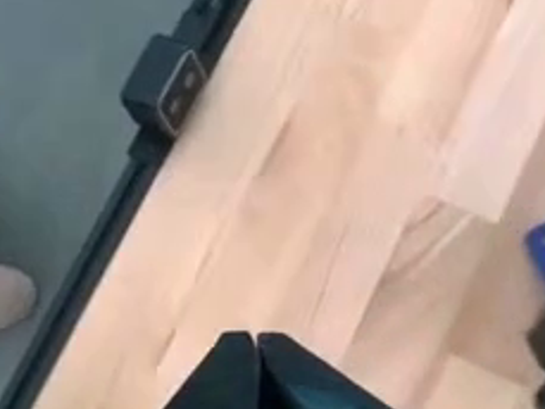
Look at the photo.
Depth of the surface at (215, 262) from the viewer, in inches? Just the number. 18.0
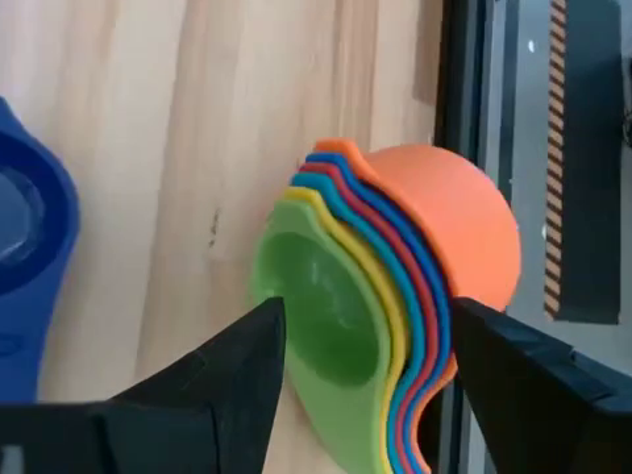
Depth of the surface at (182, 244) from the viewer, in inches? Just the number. 6.7
